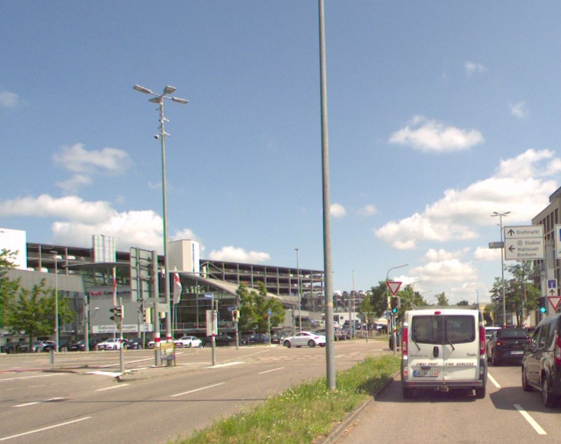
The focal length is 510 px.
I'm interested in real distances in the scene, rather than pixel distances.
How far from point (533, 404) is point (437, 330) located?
3.53 m

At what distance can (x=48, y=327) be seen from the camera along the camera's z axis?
62166mm

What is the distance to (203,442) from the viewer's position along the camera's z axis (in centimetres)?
651

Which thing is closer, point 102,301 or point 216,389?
point 216,389

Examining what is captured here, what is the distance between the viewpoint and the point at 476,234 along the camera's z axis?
82.6 ft

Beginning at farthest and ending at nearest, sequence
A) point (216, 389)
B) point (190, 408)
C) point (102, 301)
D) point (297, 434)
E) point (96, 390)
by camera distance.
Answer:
1. point (102, 301)
2. point (96, 390)
3. point (216, 389)
4. point (190, 408)
5. point (297, 434)

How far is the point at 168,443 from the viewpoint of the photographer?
6959mm

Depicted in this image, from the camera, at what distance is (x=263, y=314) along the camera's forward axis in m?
57.5

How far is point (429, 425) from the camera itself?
7373mm

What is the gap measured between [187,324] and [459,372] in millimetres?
70089

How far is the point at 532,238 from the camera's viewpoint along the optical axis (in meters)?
24.2

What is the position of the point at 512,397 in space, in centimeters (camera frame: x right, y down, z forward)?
(485, 359, 975)

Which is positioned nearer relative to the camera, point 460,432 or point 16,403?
point 460,432

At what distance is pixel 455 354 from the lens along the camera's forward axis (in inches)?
384

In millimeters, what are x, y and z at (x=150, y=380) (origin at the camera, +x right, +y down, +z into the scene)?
(-4391, 5584, 19714)

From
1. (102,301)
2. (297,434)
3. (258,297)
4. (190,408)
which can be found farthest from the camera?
(102,301)

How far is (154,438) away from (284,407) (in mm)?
2110

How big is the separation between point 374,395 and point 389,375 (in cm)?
334

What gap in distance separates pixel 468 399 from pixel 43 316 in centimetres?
6148

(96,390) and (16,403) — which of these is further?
(96,390)

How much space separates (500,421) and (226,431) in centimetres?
415

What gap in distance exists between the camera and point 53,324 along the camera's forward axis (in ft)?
204

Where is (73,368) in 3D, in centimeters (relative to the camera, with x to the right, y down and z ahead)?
(-1188, 892, 3506)
